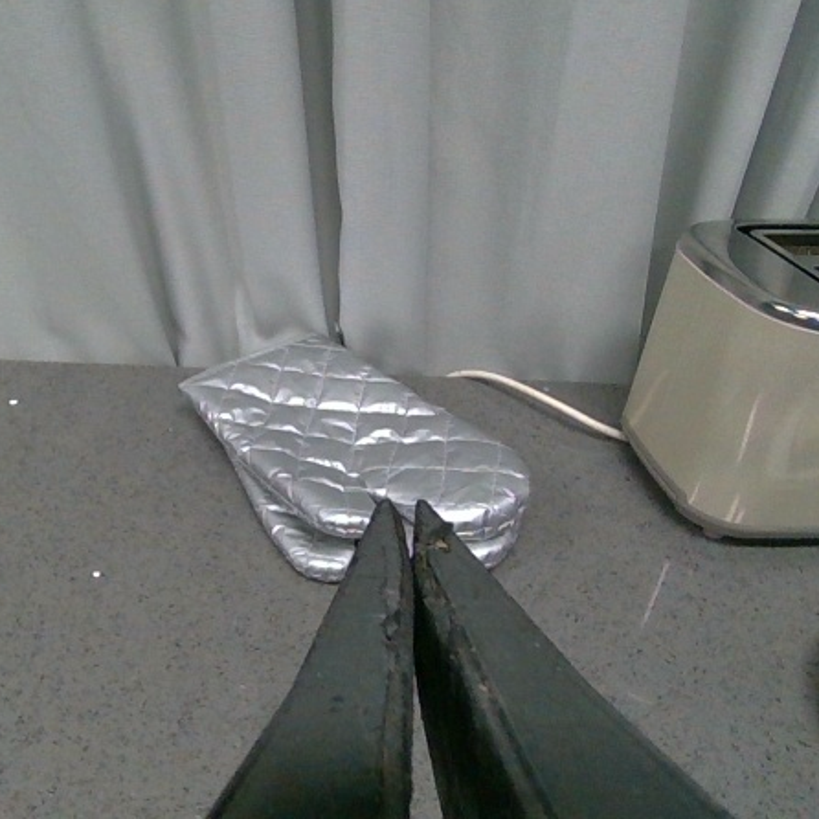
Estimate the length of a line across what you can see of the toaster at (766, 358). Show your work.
Physical size ~ 21.9 cm
Edges: (766, 223), (766, 537)
Size in pixels = 537 - 223 = 314 px
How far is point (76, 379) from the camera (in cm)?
65.4
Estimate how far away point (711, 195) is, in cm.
56.6
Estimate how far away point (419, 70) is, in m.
0.53
